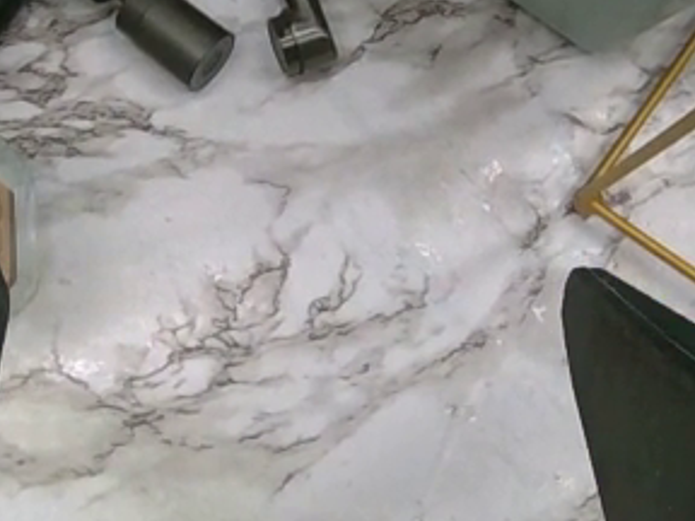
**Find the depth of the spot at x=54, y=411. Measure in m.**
0.357m

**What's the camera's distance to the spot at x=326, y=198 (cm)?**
37.5cm

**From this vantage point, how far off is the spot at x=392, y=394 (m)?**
0.368m

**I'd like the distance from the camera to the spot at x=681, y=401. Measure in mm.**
105mm

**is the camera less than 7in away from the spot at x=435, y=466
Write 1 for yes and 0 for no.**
0

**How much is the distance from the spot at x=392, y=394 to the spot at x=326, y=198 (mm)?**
80mm

